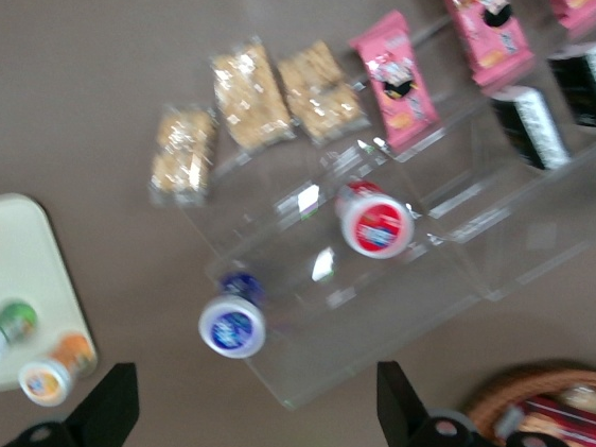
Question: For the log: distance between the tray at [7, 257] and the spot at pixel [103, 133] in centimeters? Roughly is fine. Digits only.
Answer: 22

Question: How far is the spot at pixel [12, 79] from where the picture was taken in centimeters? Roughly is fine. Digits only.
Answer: 48

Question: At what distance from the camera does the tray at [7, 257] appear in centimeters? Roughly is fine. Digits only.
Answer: 54

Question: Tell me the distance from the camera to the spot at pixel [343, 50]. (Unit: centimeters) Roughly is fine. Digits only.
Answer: 47

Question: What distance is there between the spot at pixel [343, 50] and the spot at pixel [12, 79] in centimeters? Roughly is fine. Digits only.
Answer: 40

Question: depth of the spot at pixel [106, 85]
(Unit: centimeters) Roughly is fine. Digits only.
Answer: 48

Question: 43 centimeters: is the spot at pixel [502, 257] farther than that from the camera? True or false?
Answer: true

